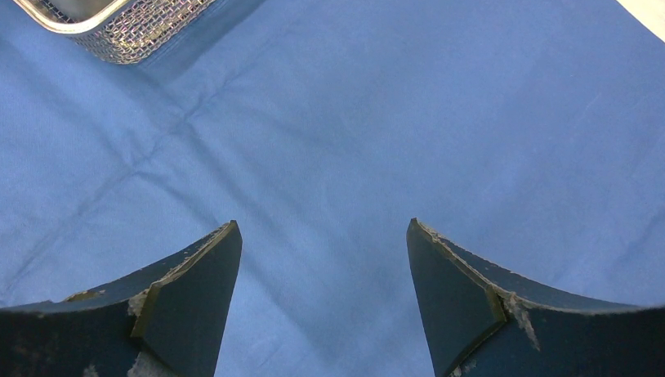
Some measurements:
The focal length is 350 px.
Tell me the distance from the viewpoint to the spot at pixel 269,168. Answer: 273 millimetres.
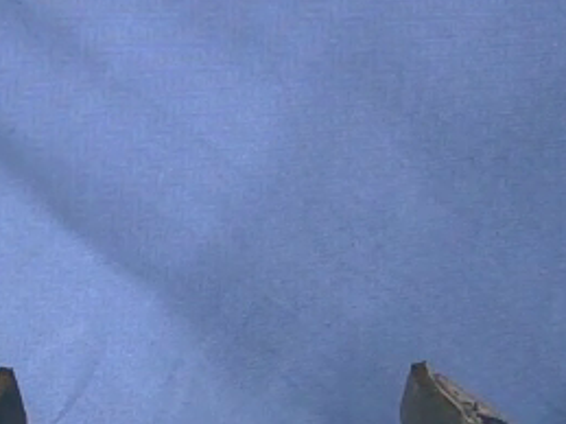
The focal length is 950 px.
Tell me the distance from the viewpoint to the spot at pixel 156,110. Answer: 226 millimetres.
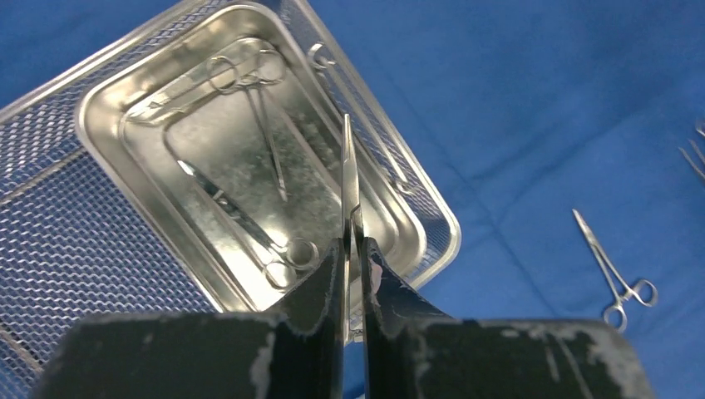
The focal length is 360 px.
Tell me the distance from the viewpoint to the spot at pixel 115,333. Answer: 33 millimetres.
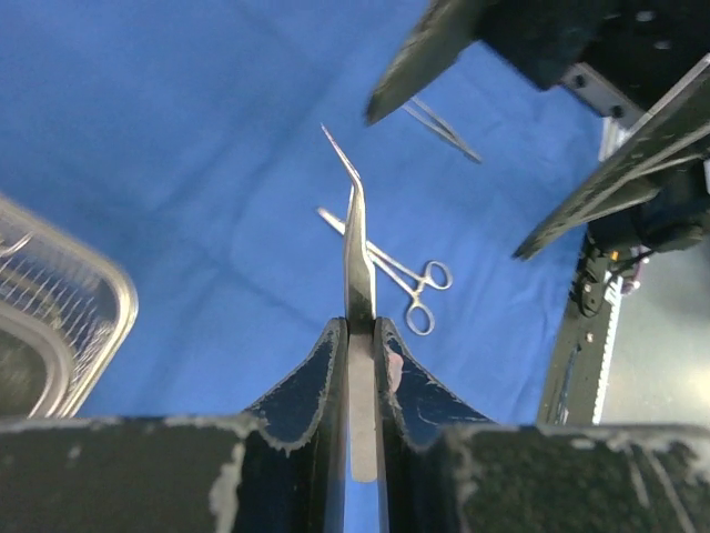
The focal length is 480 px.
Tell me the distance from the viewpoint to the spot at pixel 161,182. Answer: 313 millimetres.
